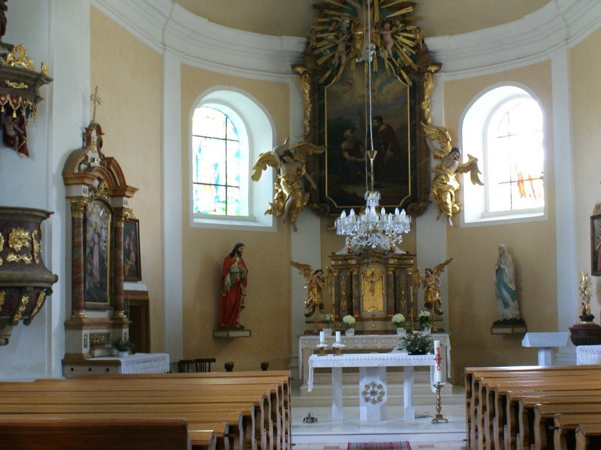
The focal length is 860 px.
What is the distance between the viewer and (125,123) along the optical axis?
43.2 ft

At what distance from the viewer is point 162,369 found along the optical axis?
12.3m

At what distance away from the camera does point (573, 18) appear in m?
14.1

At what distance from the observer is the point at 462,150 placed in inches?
628

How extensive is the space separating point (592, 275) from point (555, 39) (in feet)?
14.2

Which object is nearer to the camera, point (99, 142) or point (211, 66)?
point (99, 142)

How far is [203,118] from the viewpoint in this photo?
52.8ft

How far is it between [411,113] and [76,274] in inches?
297

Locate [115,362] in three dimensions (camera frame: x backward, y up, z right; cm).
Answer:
(-1082, -168, -224)

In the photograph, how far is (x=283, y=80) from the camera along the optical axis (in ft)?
54.2

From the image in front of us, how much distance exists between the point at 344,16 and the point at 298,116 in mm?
2067

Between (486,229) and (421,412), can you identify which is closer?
(421,412)

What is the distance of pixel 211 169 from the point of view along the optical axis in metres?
16.1

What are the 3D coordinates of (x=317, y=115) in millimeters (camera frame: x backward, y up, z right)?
(-16288, 2077, 328)

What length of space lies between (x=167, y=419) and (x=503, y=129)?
12.9 meters

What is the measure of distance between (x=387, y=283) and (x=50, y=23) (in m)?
7.33

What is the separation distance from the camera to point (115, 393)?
710 cm

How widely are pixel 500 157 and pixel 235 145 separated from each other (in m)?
5.04

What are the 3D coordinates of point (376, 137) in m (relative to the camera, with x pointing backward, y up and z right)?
(-16.10, 1.63, 1.42)

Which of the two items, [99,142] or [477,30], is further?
[477,30]

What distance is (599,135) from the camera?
13237mm
